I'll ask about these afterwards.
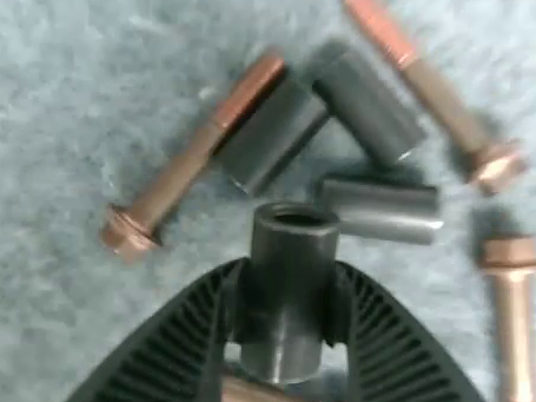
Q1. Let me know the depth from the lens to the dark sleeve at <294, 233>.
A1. That's 11.2 cm.

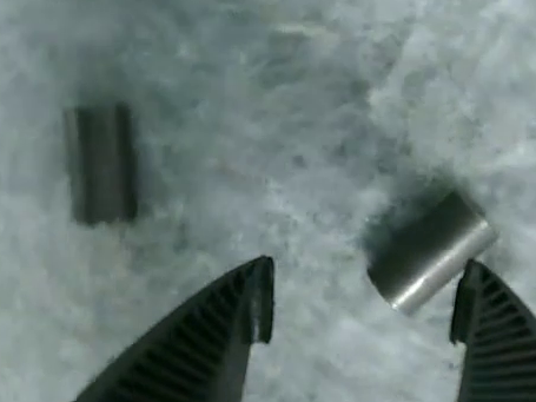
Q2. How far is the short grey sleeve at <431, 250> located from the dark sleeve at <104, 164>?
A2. Just about 9.7 cm.

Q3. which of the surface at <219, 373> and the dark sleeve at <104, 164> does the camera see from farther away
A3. It's the dark sleeve at <104, 164>.

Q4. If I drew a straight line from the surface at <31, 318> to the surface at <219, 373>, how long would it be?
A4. Estimated: 11.6 cm.

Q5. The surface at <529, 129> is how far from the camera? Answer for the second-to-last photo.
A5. About 15.7 cm from the camera.

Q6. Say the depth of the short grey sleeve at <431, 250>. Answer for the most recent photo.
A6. About 14.5 cm.

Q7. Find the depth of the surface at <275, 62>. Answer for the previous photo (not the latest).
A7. I'd say 16.0 cm.

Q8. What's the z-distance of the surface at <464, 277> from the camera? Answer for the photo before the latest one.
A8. Roughly 15.8 cm.

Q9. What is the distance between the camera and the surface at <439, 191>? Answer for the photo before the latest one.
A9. Its depth is about 14.9 cm.

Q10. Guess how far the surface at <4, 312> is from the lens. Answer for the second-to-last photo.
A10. Close to 17.1 cm.

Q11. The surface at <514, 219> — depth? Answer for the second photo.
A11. Close to 14.9 cm.

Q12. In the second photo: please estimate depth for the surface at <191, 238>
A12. Around 17.2 cm.

